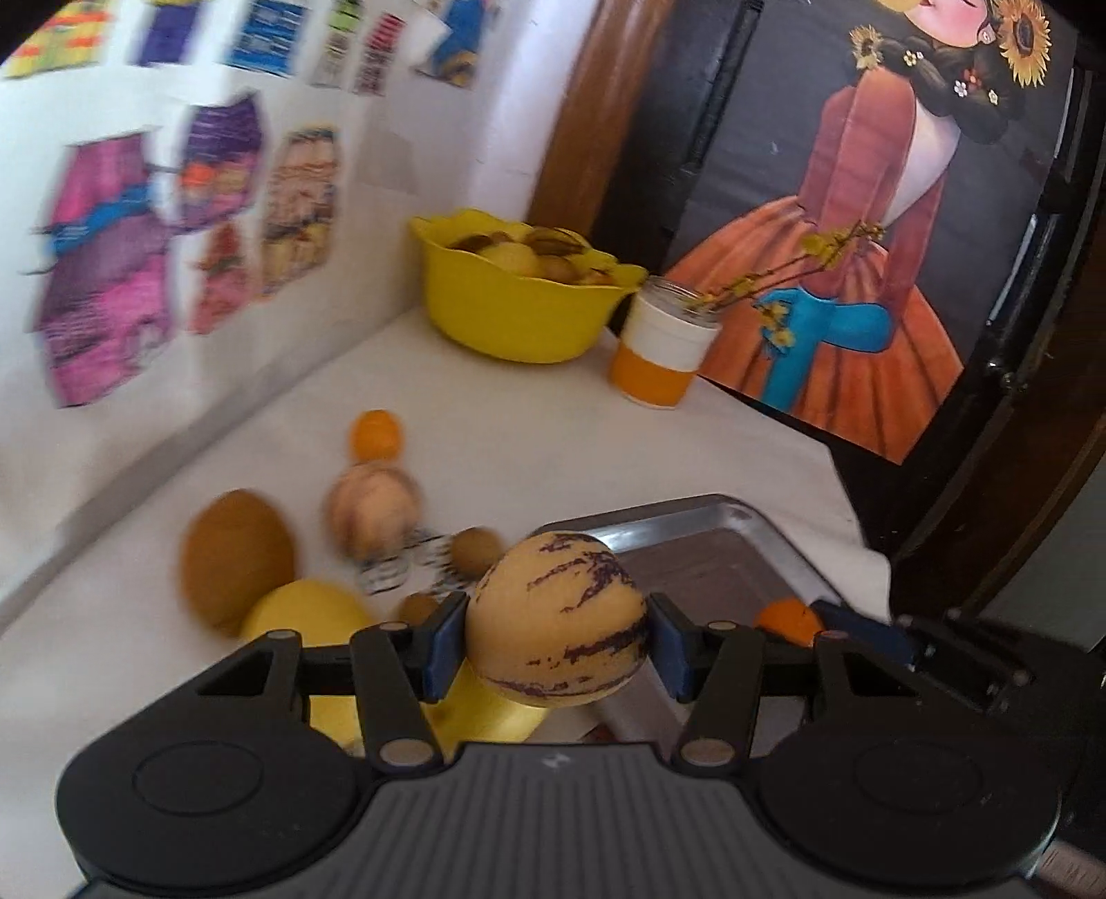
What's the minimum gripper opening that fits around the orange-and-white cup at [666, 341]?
roughly 7.6 cm
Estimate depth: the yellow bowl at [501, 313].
roughly 39.3 cm
